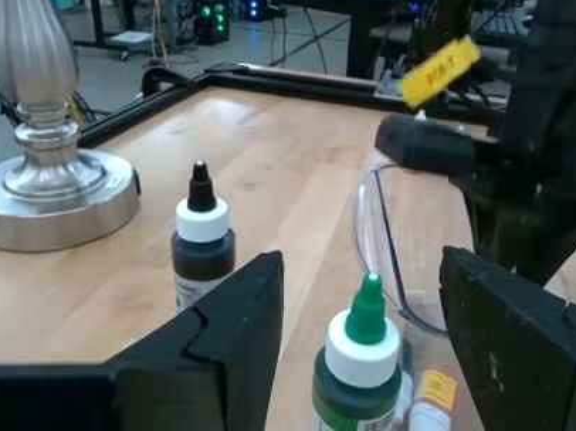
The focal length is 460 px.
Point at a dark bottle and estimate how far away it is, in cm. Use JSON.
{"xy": [203, 241], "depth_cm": 24.3}
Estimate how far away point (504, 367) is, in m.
0.076
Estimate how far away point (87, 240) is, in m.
0.367
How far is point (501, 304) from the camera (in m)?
0.076
